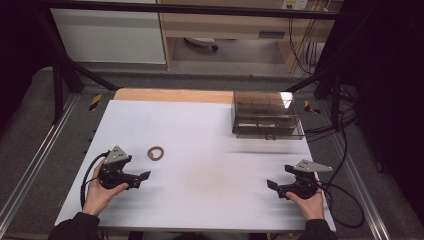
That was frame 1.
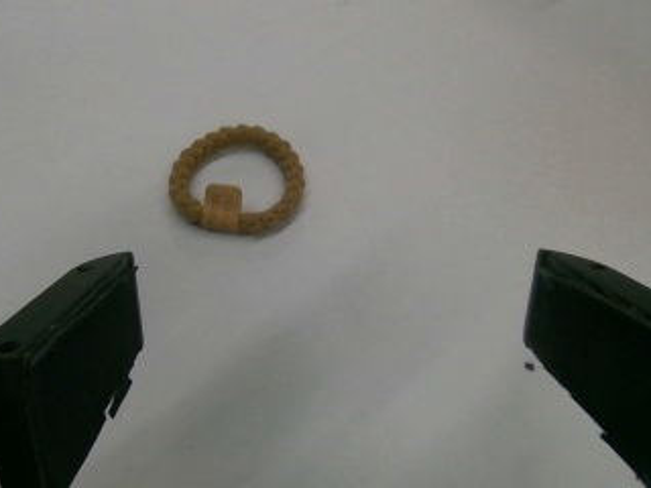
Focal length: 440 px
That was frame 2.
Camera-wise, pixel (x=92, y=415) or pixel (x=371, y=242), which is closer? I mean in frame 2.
Pixel (x=92, y=415)
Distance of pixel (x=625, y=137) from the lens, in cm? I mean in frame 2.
23.2 centimetres
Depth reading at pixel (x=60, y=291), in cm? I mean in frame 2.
7.3 centimetres
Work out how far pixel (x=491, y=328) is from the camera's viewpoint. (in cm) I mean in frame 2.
16.7 centimetres
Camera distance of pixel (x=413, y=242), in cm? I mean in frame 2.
18.3 centimetres
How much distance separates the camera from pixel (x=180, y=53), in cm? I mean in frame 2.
23.2 centimetres
